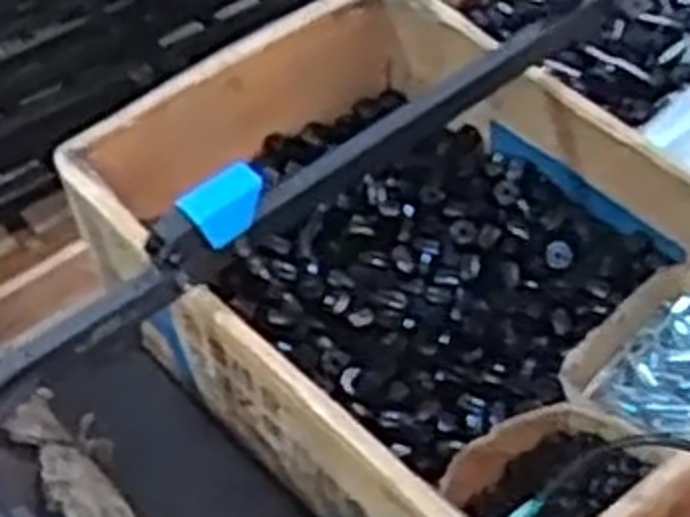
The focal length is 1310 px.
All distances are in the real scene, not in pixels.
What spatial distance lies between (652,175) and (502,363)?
0.608 feet

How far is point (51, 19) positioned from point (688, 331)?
1.228 m

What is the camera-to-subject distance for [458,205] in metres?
1.121

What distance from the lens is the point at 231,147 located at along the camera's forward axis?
1.153 metres

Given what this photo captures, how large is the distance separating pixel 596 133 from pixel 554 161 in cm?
10.0

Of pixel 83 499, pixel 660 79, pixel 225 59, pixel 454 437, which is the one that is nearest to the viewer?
pixel 83 499

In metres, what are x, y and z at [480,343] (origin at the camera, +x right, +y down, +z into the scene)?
(0.107, 0.067, 1.033)

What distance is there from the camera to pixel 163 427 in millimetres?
1194

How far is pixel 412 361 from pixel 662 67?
417 mm

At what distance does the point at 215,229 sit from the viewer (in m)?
0.876

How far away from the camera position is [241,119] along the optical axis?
3.748ft

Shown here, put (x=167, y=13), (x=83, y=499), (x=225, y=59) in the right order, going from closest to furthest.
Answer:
1. (x=83, y=499)
2. (x=225, y=59)
3. (x=167, y=13)

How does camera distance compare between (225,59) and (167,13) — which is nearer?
(225,59)

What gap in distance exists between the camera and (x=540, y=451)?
0.947 metres

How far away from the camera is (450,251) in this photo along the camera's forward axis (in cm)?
110.2

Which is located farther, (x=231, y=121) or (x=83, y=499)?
(x=231, y=121)

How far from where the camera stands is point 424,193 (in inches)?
44.95

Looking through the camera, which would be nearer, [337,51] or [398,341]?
[398,341]

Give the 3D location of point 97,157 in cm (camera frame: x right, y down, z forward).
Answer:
(-19.1, -7.8, 104.5)

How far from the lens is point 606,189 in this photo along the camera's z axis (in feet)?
3.480

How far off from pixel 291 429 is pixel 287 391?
1.40 inches

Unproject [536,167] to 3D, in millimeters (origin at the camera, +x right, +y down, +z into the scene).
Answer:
(164, -78, 1121)

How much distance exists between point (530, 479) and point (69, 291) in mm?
465
